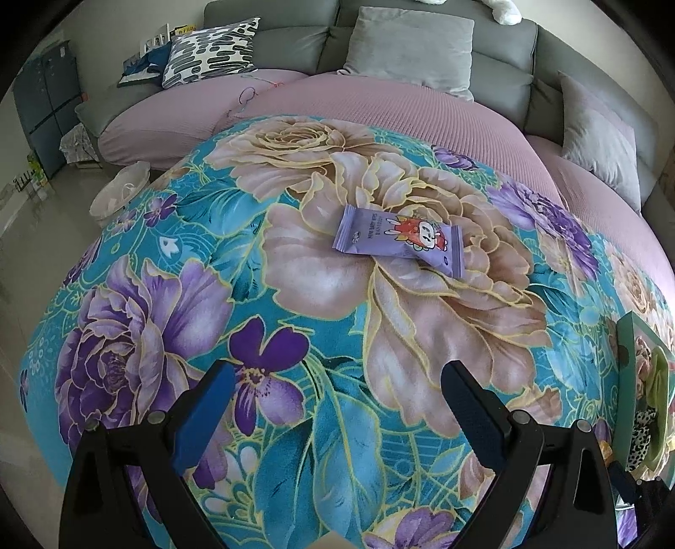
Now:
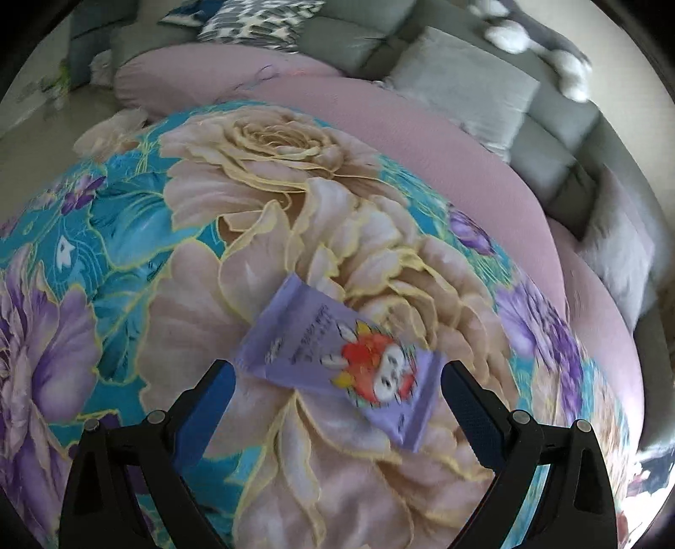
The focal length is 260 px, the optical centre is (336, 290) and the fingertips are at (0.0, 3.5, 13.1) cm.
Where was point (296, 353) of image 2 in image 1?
[369, 233]
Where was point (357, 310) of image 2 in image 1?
[394, 213]
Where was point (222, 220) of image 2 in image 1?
[289, 189]
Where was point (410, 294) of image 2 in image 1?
[424, 201]
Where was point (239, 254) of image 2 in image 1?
[310, 203]
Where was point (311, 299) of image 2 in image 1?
[365, 213]
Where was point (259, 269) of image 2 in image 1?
[326, 207]
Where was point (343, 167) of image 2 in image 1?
[347, 142]
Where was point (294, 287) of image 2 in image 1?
[352, 210]
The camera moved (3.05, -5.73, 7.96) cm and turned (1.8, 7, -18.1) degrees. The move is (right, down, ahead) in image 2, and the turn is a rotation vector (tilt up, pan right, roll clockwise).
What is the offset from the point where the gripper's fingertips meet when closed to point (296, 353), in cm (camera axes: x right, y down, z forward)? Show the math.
In image 1: (369, 233)
Lens distortion: small
Without the rotation = (369, 233) rotated by (-1.8, -7, 18.1) degrees = (352, 250)
Shift in y = 250 - 353 = -103 px
Pixels from centre = 250 - 290 = -40 px
Depth = (focal length × move down - pixels from centre × move ahead) / shift = (260 × (-5.73) - (-40) × 7.96) / (-103) = (-1489.8 - (-318.4)) / (-103) = -1171.4 / (-103) = 11.4 cm
Right of the camera = (x - centre x) × depth / focal length = (296 - 336) × 11.4 / 260 = -1.8 cm
Down from the camera = (y - centre y) × depth / focal length = (353 - 290) × 11.4 / 260 = 2.8 cm
From the fingertips = (right, down, depth) - fingertips = (-1.8, 2.8, 11.4) - (0.0, 3.5, 13.1) = (-1.8, -0.7, -1.7) cm
Between the fingers? maybe
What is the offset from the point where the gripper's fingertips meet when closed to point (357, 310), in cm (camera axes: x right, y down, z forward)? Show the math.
In image 1: (394, 213)
Lens distortion: small
Without the rotation = (394, 213) rotated by (-1.8, -7, 18.1) degrees = (381, 240)
Shift in y = 240 - 310 = -70 px
Pixels from centre = 240 - 290 = -50 px
Depth = (focal length × move down - pixels from centre × move ahead) / shift = (260 × (-5.73) - (-50) × 7.96) / (-70) = (-1489.8 - (-398)) / (-70) = -1091.8 / (-70) = 15.6 cm
Right of the camera = (x - centre x) × depth / focal length = (357 - 336) × 15.6 / 260 = 1.3 cm
Down from the camera = (y - centre y) × depth / focal length = (310 - 290) × 15.6 / 260 = 1.2 cm
From the fingertips = (right, down, depth) - fingertips = (1.3, 1.2, 15.6) - (0.0, 3.5, 13.1) = (1.3, -2.3, 2.5) cm
Between the fingers? no
